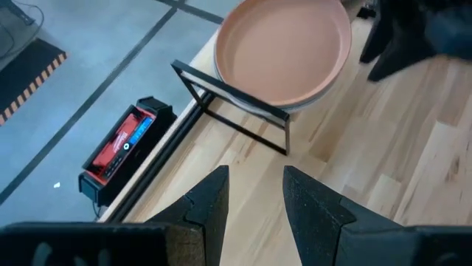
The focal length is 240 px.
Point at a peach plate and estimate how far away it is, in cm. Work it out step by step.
Position in the image: (284, 48)
Opposite edges: (215, 55), (347, 55)
Size in pixels = 347 - 215 = 132 px
Actual size: about 18.2 cm
Distance = focal length * actual size / size in pixels = 240 * 18.2 / 132 = 33.1 cm
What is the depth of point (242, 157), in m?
0.48
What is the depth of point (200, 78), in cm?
34.6
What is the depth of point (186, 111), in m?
0.54
